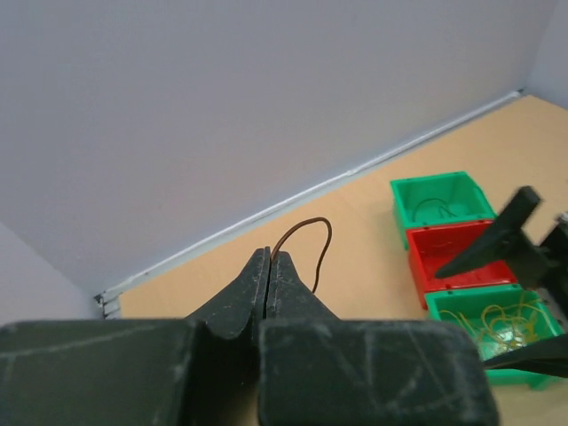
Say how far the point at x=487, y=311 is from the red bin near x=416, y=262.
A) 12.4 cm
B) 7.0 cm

A

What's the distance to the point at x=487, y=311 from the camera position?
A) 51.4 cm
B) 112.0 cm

A

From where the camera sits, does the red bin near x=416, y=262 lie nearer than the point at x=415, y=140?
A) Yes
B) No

A

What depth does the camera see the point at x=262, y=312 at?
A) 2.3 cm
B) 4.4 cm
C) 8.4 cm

C

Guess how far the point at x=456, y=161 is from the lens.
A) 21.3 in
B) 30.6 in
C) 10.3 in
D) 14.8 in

B

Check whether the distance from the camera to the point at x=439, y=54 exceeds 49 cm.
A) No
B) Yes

B

